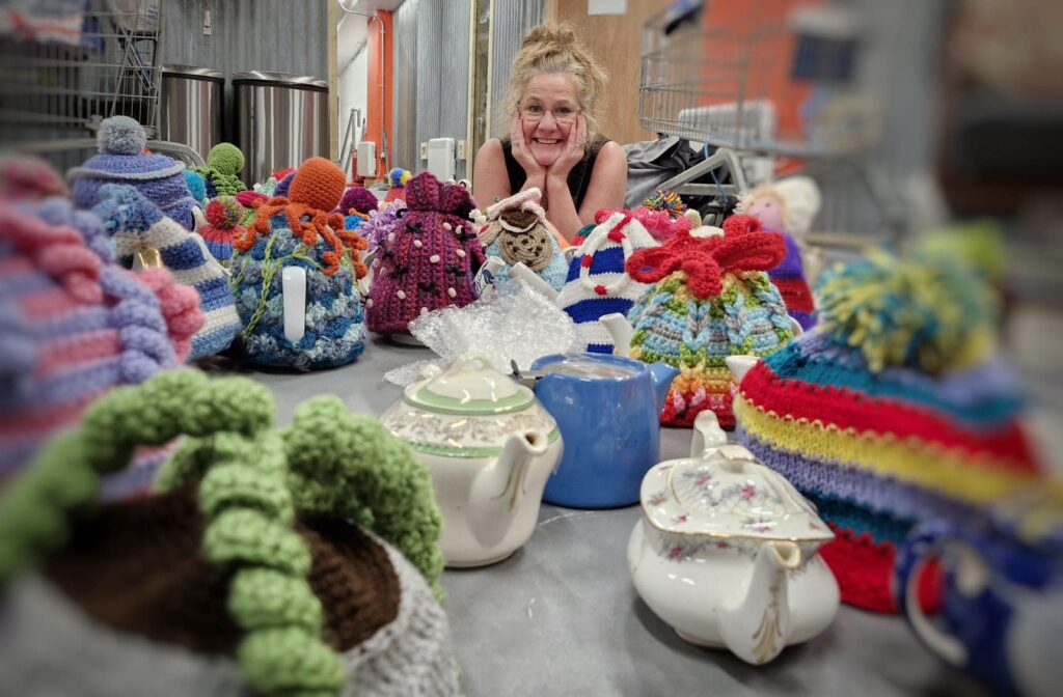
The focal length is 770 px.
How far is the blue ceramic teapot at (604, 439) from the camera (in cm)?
64.9
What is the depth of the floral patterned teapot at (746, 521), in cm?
43.6
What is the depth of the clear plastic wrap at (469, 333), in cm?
88.3
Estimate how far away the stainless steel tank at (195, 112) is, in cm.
231.8
